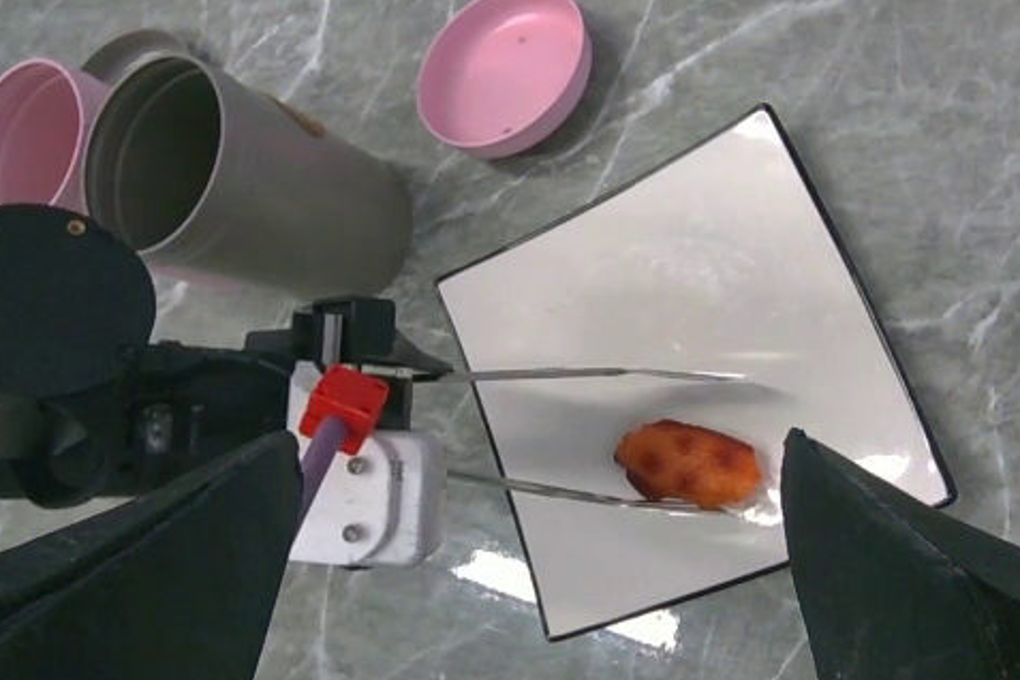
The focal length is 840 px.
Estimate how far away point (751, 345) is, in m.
0.426
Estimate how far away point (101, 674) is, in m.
0.087
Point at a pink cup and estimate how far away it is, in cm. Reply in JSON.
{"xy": [33, 118], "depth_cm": 50.9}
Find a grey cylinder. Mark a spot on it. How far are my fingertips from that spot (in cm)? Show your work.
Where the fingertips would meet: pixel (536, 452), depth ~ 14.9 cm
Grey cylinder: pixel (219, 182), depth ~ 40.2 cm
Ahead = object depth - fingertip depth = 40.2 - 14.9 = 25.3 cm
Right of the fingertips ~ -16.1 cm
Down from the fingertips ~ -9.8 cm
Total distance = sqrt(ahead**2 + right**2 + down**2) = sqrt(25.3**2 + (-16.1)**2 + (-9.8)**2) = 31.5 cm
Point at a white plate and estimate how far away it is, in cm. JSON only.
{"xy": [713, 266], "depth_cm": 43.8}
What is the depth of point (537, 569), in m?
0.448
